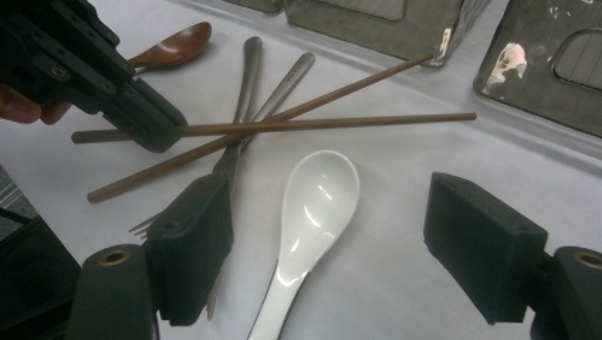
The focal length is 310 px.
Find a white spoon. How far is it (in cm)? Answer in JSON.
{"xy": [323, 186], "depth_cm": 17.8}
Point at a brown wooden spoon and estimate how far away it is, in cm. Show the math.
Position in the image: (182, 46)
Edges: (141, 67), (210, 32)
Span in pixels = sqrt((210 - 141)**2 + (67 - 32)**2) = 77 px
Real span ~ 7.1 cm
Depth = focal length * real span / span in pixels = 310 * 7.1 / 77 = 28.6 cm
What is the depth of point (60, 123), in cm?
26.3
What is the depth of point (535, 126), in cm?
19.5
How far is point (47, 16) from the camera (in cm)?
15.6
